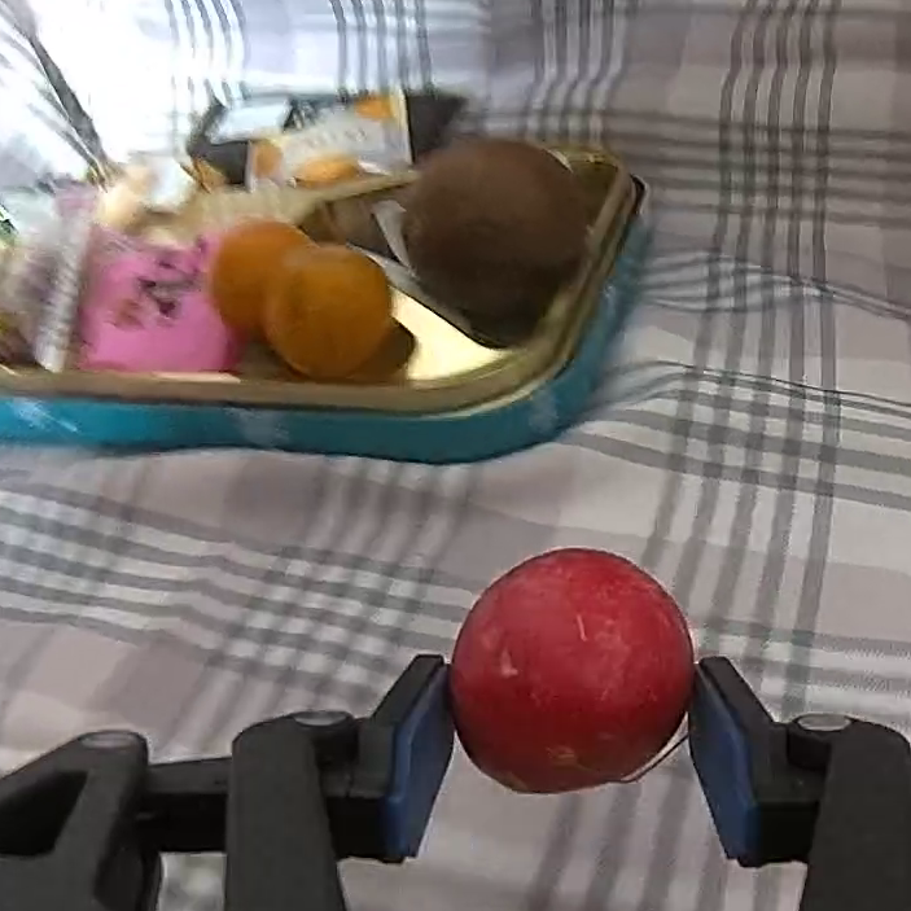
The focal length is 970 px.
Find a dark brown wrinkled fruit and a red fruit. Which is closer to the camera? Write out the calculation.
Dark brown wrinkled fruit: at (499, 214), depth ≈ 30.5 cm
Red fruit: at (570, 658), depth ≈ 12.7 cm
Comparison: 12.7 < 30.5
Closer to the camera: red fruit
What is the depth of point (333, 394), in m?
0.276
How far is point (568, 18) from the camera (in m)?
0.403
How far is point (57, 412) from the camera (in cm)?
30.1
